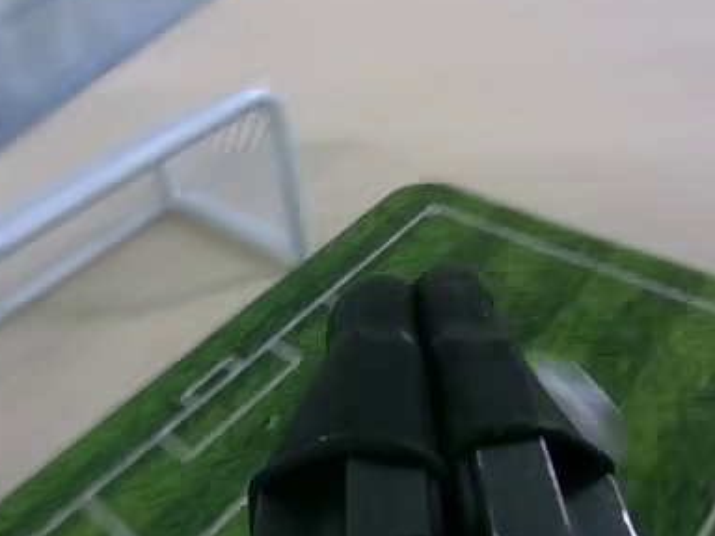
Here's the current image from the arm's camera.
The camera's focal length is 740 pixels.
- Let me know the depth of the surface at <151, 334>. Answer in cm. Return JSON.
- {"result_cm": 21.5}
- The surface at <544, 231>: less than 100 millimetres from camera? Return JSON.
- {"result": false}
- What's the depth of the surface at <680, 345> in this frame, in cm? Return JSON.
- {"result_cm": 17.5}
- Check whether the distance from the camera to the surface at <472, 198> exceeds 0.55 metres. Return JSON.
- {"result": false}
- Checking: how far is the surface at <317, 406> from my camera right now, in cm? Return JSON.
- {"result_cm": 7.0}
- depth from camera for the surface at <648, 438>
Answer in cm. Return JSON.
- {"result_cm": 15.5}
